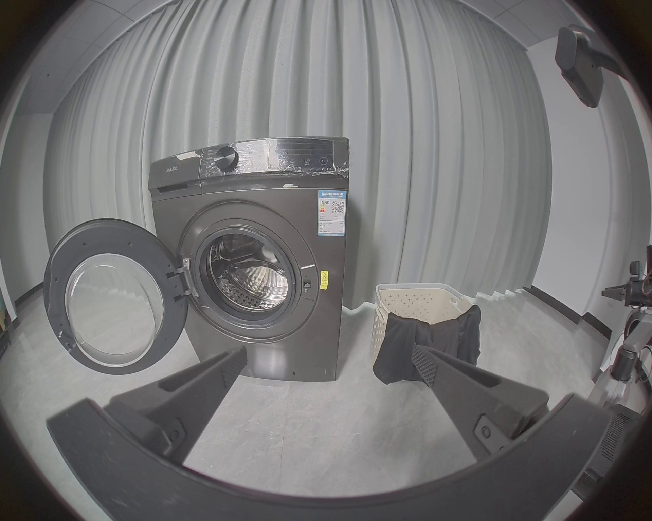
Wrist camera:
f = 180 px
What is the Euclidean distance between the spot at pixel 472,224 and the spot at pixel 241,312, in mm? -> 1443 mm.
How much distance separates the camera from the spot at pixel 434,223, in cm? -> 104.2 cm.
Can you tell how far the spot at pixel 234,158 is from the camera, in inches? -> 14.0 in.
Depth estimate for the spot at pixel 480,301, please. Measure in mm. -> 1192 mm.
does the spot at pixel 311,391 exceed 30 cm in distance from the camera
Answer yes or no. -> Yes.
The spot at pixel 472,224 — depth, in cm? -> 98.8 cm.
